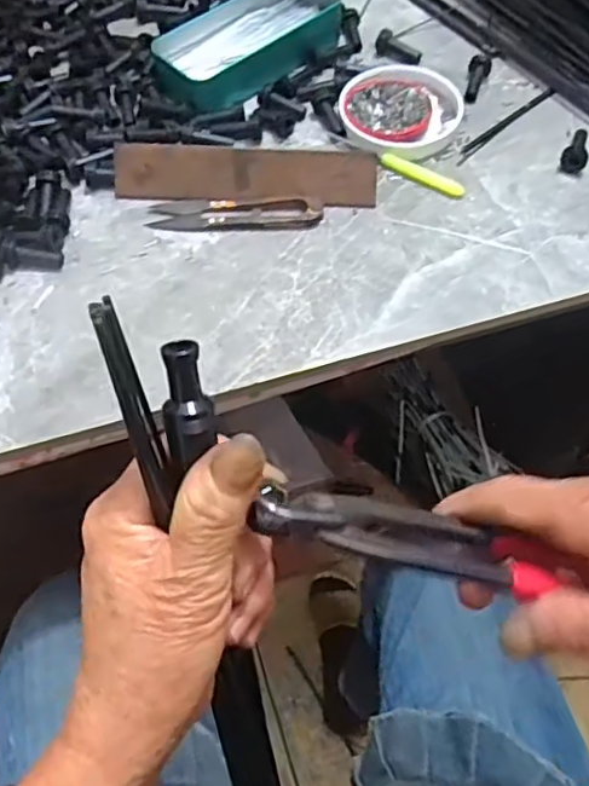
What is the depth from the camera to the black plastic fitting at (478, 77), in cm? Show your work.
Edges: (483, 53), (470, 104)
Real size across the view ≈ 4.0 cm
Size in the image = √((483 − 470)² + (104 − 53)²) = 53 px
Focal length ≈ 710 px
Depth = focal length × real size ÷ size in the image = 710 × 4.0 ÷ 53 = 53.6 cm
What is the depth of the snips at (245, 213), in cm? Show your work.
Edges: (148, 222), (322, 217)
Real size across the view ≈ 11.8 cm
Size in the image = √((322 − 148)² + (222 − 217)²) = 174 px
Depth = focal length × real size ÷ size in the image = 710 × 11.8 ÷ 174 = 48.1 cm
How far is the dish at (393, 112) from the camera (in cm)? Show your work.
Edges: (338, 112), (464, 112)
Real size across the view ≈ 9.4 cm
Size in the image = 464 − 338 = 126 px
Depth = focal length × real size ÷ size in the image = 710 × 9.4 ÷ 126 = 53.0 cm
